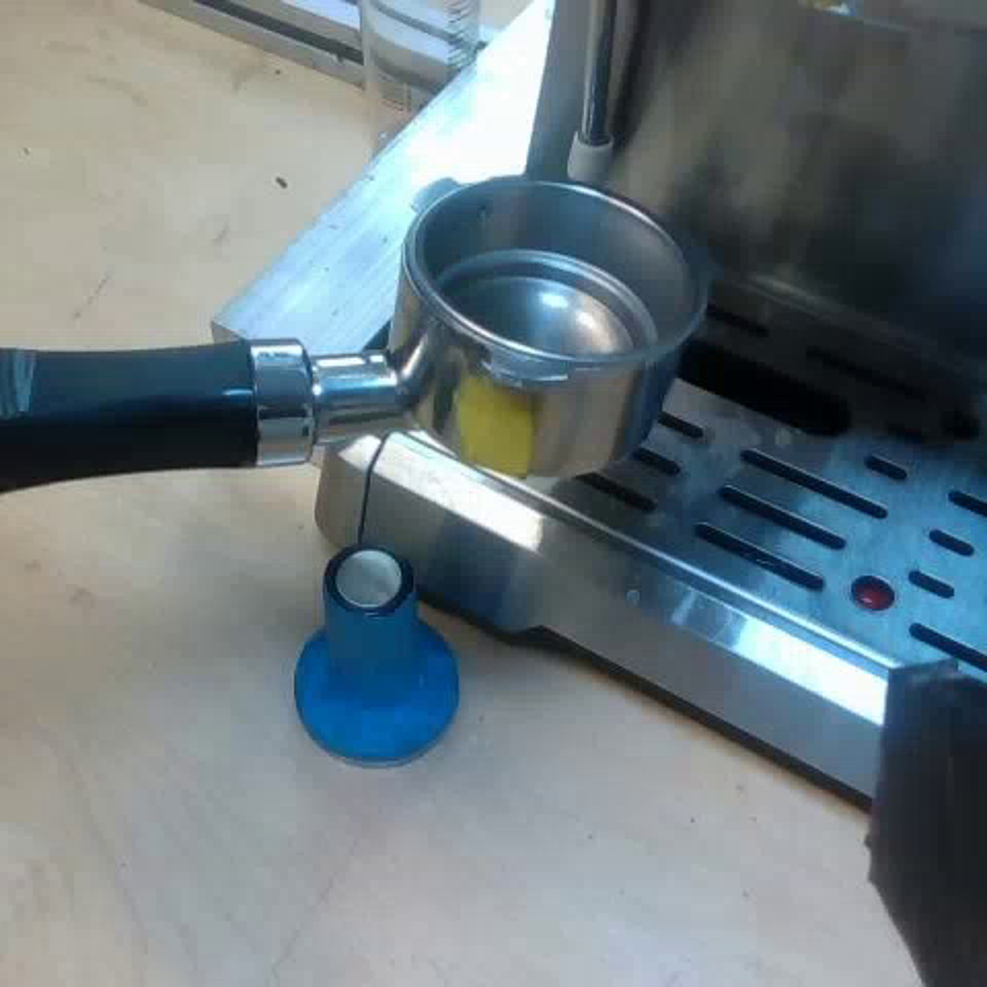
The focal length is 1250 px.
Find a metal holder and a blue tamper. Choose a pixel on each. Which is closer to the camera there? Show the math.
Metal holder: at (556, 309), depth ≈ 27.4 cm
Blue tamper: at (375, 669), depth ≈ 35.3 cm
Depths: 27.4 < 35.3
Closer to the camera: metal holder
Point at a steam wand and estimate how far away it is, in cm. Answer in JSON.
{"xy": [597, 87], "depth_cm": 38.4}
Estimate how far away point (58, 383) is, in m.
0.244
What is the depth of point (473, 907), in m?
0.353
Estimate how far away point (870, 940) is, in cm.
34.3
